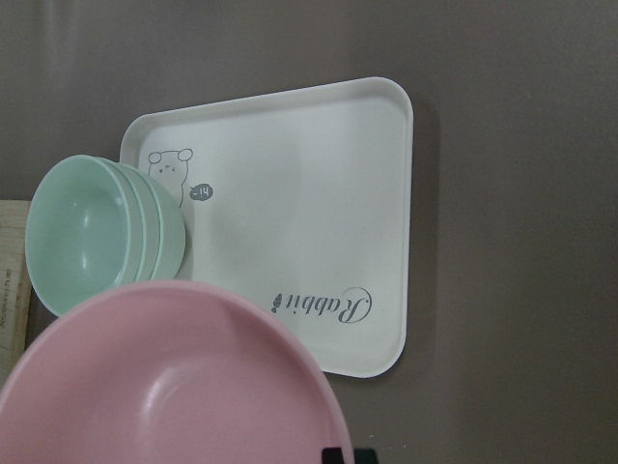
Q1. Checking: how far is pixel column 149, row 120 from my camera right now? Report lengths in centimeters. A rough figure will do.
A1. approx. 45 cm

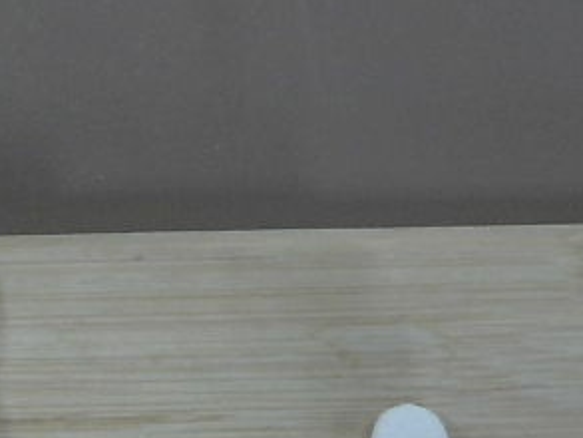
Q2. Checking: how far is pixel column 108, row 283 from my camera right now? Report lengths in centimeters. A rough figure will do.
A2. approx. 21 cm

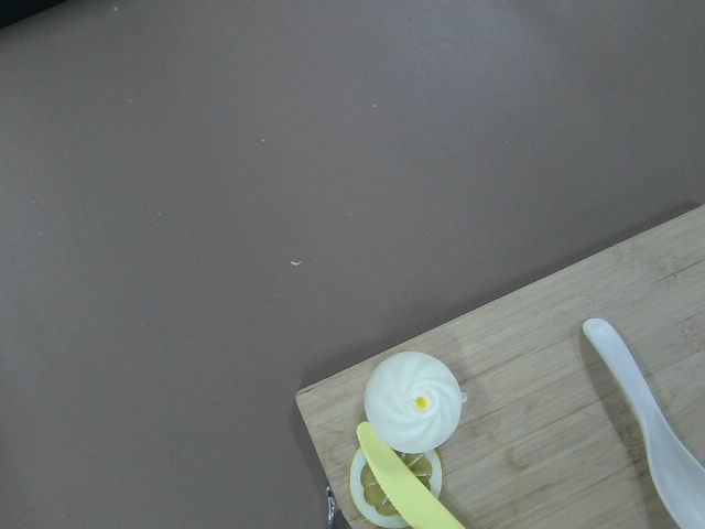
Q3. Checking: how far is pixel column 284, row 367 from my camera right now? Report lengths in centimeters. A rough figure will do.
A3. approx. 35 cm

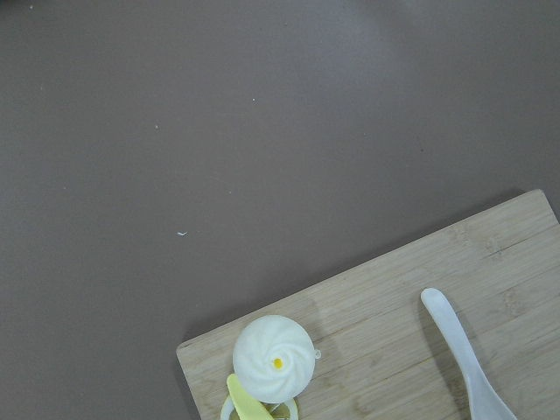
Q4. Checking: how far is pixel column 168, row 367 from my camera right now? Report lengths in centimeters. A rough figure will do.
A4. approx. 32 cm

